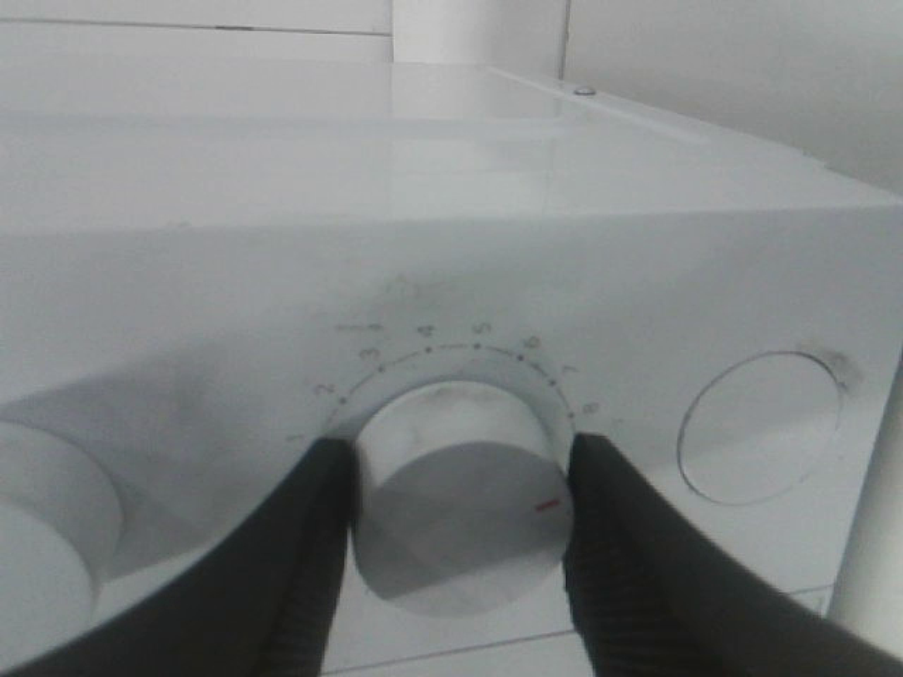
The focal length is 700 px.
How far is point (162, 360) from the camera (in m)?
0.11
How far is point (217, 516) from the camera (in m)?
0.12
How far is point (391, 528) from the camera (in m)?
0.11
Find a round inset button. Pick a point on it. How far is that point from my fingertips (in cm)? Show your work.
Where the fingertips would meet: pixel (453, 493), depth: about 12.0 cm
Round inset button: pixel (762, 430), depth: about 14.4 cm
Forward = object depth - fingertip depth = 14.4 - 12.0 = 2.4 cm
Right of the fingertips: about 6.3 cm
Down from the fingertips: about -0.7 cm
Straight-line distance = sqrt(forward^2 + right^2 + down^2) = sqrt(2.4^2 + 6.3^2 + (-0.7)^2) = 6.8 cm
